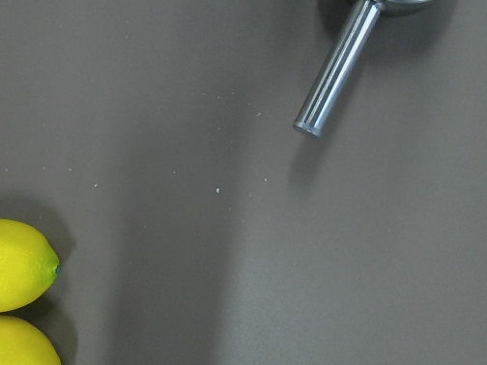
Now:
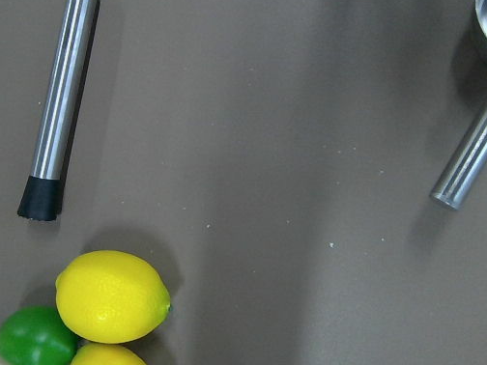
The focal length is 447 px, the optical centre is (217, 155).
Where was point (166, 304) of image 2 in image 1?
[52, 266]
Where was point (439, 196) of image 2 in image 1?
[300, 125]
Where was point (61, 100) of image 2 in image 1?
out of view
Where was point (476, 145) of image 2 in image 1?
[333, 72]
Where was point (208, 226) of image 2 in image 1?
[96, 185]
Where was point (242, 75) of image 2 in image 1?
[118, 28]
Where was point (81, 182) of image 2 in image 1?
out of view
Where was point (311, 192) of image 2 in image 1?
[195, 140]
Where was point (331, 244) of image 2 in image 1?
[218, 190]
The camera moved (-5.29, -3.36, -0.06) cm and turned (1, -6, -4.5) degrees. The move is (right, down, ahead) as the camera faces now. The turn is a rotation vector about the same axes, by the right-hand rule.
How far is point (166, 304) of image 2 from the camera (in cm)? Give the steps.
Same point in image 1: (52, 266)
Lens distortion: small
Corrected for the turn = (52, 266) rotated by (-1, 6, 4.5) degrees = (95, 259)
Parallax in x = 95 - 166 = -71 px
Pixels from centre = 95 - 217 = -122 px
Depth = (focal length * move right - pixels from centre * move ahead) / parallax = (447 * (-5.29) - (-122) * (-0.06)) / (-71) = (-2364.63 - 7.32) / (-71) = -2371.95 / (-71) = 33.4 cm
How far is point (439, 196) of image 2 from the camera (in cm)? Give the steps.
Same point in image 1: (300, 125)
Lens distortion: small
Corrected for the turn = (300, 125) rotated by (-1, 6, 4.5) degrees = (351, 141)
Parallax in x = 351 - 439 = -88 px
Pixels from centre = 351 - 217 = 134 px
Depth = (focal length * move right - pixels from centre * move ahead) / parallax = (447 * (-5.29) - 134 * (-0.06)) / (-88) = (-2364.63 - (-8.04)) / (-88) = -2356.59 / (-88) = 26.8 cm
